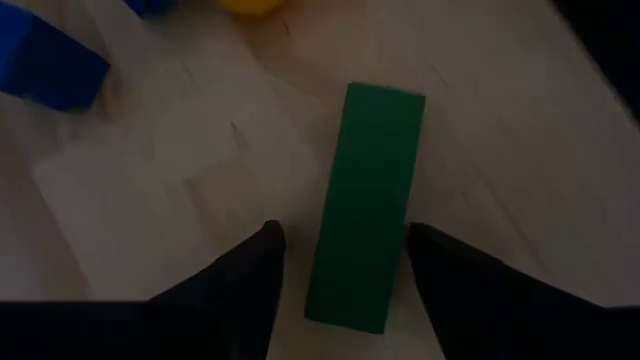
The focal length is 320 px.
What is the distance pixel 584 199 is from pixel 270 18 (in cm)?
13.0

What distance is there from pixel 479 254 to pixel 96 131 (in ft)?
0.439

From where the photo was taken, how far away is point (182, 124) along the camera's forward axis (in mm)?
118

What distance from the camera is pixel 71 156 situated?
118 mm

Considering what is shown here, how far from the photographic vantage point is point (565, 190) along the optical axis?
0.112m

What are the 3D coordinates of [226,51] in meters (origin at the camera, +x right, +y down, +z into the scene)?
(-0.036, -0.049, 0.120)

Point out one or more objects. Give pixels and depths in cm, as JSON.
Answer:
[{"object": "green bar", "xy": [365, 204], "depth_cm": 9.8}]

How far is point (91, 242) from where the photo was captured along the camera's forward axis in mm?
116

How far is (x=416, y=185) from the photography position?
0.114 m

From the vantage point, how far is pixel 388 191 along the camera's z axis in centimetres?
9.8

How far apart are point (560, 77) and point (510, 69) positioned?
0.018m

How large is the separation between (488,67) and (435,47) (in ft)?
0.067

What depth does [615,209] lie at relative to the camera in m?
0.112

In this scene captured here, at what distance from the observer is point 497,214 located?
0.369ft

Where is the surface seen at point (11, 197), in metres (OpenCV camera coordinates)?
(-0.114, 0.005, 0.118)
